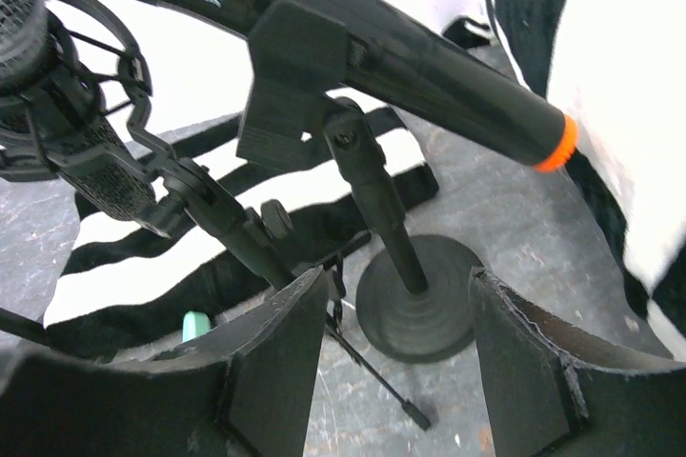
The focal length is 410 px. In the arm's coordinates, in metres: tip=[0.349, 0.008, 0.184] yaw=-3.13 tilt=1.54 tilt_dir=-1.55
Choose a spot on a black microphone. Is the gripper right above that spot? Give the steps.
Black microphone: at (51, 99)
Spot straight below the gripper: (461, 401)
Gap right in the picture ~ -0.138 m
Gap up in the picture ~ 0.074 m
Picture right, in the arm's axes = (cos(yaw), sin(yaw)) = (cos(-3.13), sin(-3.13)) = (-1.000, -0.012)
Picture up, in the arm's axes = (-sin(yaw), cos(yaw)) = (0.012, -1.000)
Move = gap right * picture right + gap up * picture up = -0.138 * (-1.000, -0.012) + 0.074 * (0.012, -1.000) = (0.139, -0.072) m
Goal = tip + move = (0.349, 0.008) + (0.139, -0.072) = (0.488, -0.064) m
Distance to move = sqrt(0.139**2 + (-0.072)**2) = 0.157 m
Lined up (within 0.02 m)? 0.157 >= 0.02, so no
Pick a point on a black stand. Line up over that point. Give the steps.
Black stand: at (413, 313)
Spot straight below the gripper: (461, 401)
Gap right in the picture ~ -0.028 m
Gap up in the picture ~ 0.060 m
Picture right, in the arm's axes = (cos(yaw), sin(yaw)) = (cos(-3.13), sin(-3.13)) = (-1.000, -0.012)
Picture up, in the arm's axes = (-sin(yaw), cos(yaw)) = (0.012, -1.000)
Move = gap right * picture right + gap up * picture up = -0.028 * (-1.000, -0.012) + 0.060 * (0.012, -1.000) = (0.029, -0.060) m
Goal = tip + move = (0.349, 0.008) + (0.029, -0.060) = (0.378, -0.052) m
Distance to move = sqrt(0.029**2 + (-0.060)**2) = 0.067 m
Lined up already (within 0.02 m)? 0.067 >= 0.02, so no
